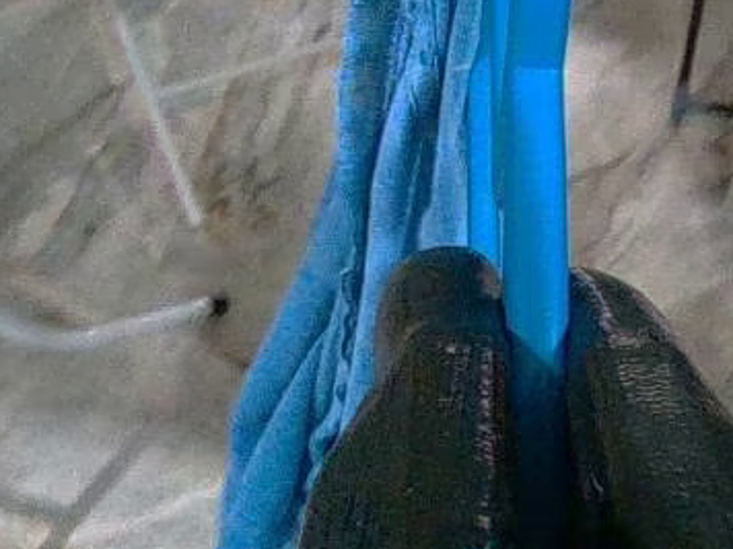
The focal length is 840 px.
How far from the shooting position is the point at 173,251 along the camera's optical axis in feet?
3.962

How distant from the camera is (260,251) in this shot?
119.5 centimetres

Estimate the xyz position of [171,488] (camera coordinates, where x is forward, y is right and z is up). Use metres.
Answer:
(0.955, -0.213, -0.237)

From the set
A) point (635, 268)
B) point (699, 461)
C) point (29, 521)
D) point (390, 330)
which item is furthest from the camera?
point (635, 268)

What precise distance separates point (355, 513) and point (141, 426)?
99.7 centimetres

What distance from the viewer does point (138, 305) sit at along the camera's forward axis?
1145 millimetres

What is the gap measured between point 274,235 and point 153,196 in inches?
8.42

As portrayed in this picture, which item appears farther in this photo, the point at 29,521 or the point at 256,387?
the point at 29,521

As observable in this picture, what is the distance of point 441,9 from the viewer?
0.128 metres

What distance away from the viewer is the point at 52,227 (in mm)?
1264

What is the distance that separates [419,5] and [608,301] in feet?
0.233

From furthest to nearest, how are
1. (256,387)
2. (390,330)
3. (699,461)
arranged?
(256,387) > (390,330) > (699,461)

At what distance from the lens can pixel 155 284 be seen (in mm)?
1166

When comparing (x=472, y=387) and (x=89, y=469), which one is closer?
(x=472, y=387)

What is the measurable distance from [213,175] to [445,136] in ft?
4.000

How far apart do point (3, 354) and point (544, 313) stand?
1.135m

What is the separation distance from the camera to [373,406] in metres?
0.071

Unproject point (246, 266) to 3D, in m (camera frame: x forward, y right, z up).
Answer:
(1.178, -0.165, 0.012)

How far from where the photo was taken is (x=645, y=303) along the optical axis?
78mm

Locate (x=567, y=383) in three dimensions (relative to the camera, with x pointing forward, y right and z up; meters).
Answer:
(0.073, 0.018, -0.010)

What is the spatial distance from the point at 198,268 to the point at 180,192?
4.74 inches

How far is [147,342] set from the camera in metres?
1.098
